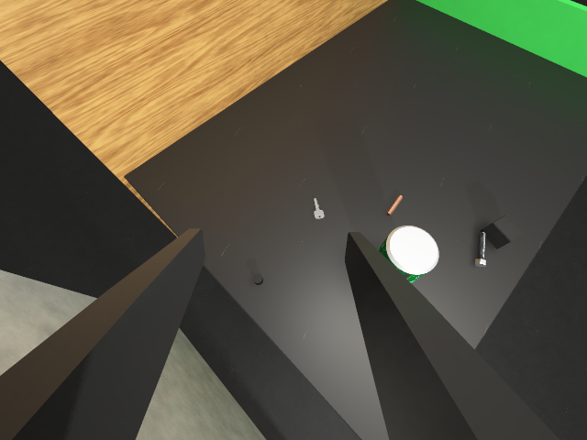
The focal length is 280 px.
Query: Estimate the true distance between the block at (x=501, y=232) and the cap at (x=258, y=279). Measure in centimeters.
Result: 42.6
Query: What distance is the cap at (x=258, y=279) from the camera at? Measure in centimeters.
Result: 47.2
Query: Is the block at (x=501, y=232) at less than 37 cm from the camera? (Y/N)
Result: N
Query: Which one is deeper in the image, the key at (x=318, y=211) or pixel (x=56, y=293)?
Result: pixel (x=56, y=293)
